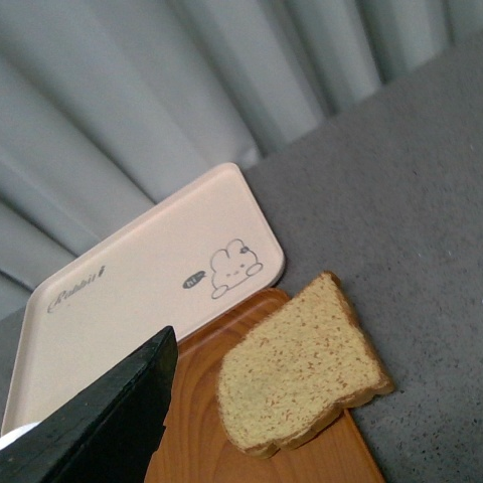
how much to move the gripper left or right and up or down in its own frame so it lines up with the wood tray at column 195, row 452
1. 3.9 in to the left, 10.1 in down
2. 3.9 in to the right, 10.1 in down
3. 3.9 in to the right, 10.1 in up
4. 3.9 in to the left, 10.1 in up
1
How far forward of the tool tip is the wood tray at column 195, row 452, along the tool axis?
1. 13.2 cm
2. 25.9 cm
1
